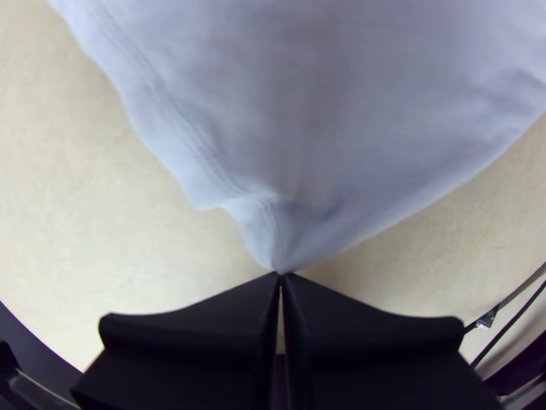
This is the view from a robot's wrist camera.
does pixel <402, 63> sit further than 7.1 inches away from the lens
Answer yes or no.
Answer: no
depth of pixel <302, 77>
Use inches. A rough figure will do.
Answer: 3
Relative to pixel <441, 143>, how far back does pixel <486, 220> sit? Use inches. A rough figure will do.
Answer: 1
